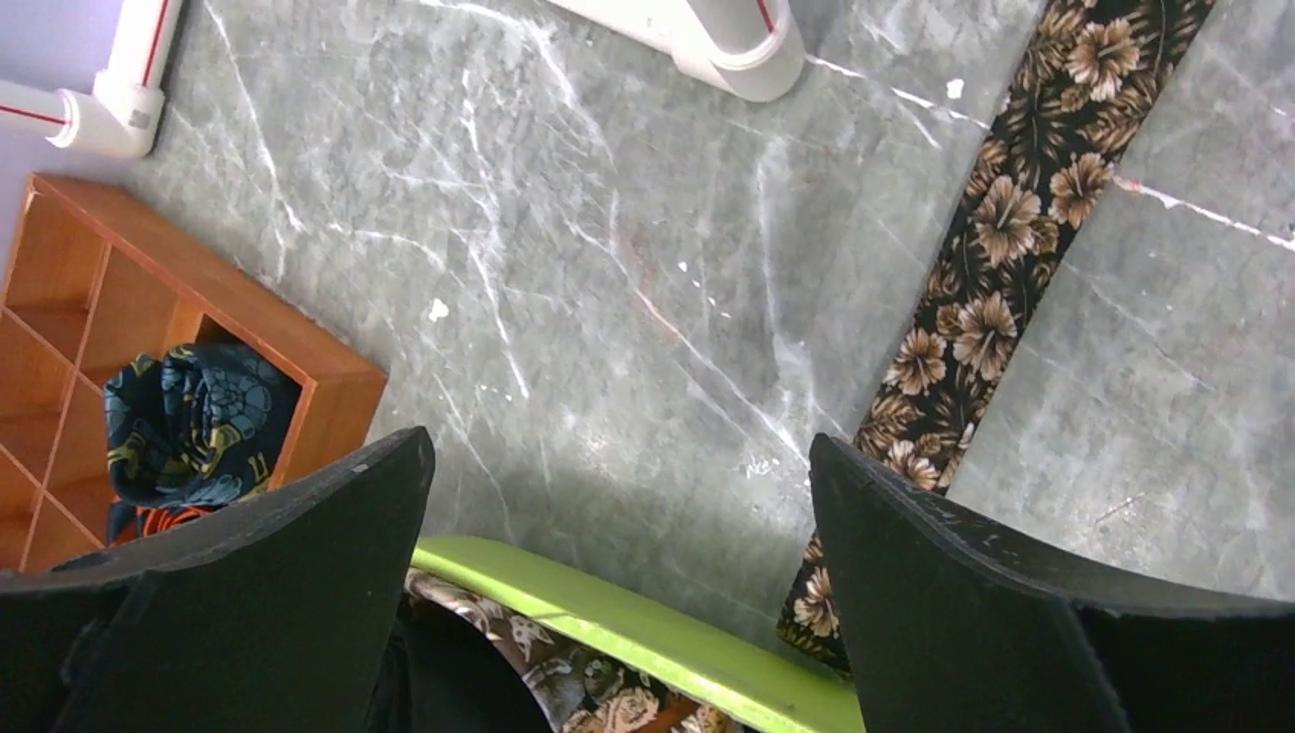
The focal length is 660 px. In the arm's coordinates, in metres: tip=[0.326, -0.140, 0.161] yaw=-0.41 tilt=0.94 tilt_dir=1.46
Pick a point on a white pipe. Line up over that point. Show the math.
White pipe: at (753, 69)
Where the gripper would land: (762, 408)
Gap right in the image ≈ 0.007 m
Gap up in the image ≈ 0.125 m
Image right, in the arm's axes = (cos(yaw), sin(yaw)) = (cos(-0.41), sin(-0.41)) = (0.917, -0.399)
Image up, in the arm's axes = (-sin(yaw), cos(yaw)) = (0.399, 0.917)
Move = gap right · image right + gap up · image up = 0.007 · (0.917, -0.399) + 0.125 · (0.399, 0.917) = (0.056, 0.112) m
New position = tip + move = (0.326, -0.140) + (0.056, 0.112) = (0.382, -0.028) m
Distance to move = √(0.056² + 0.112²) = 0.125 m
Lined up to begin with (within 0.02 m)? 0.125 ≥ 0.02, so no
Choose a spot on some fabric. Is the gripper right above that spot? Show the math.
Fabric: at (1107, 45)
Where the gripper would land: (762, 408)
Gap right in the image ≈ 0.123 m
Gap up in the image ≈ 0.132 m
Image right, in the arm's axes = (cos(yaw), sin(yaw)) = (cos(-0.41), sin(-0.41)) = (0.917, -0.399)
Image up, in the arm's axes = (-sin(yaw), cos(yaw)) = (0.399, 0.917)
Move = gap right · image right + gap up · image up = 0.123 · (0.917, -0.399) + 0.132 · (0.399, 0.917) = (0.165, 0.072) m
New position = tip + move = (0.326, -0.140) + (0.165, 0.072) = (0.491, -0.068) m
Distance to move = √(0.165² + 0.072²) = 0.180 m
Lined up (within 0.02 m)? 0.180 ≥ 0.02, so no
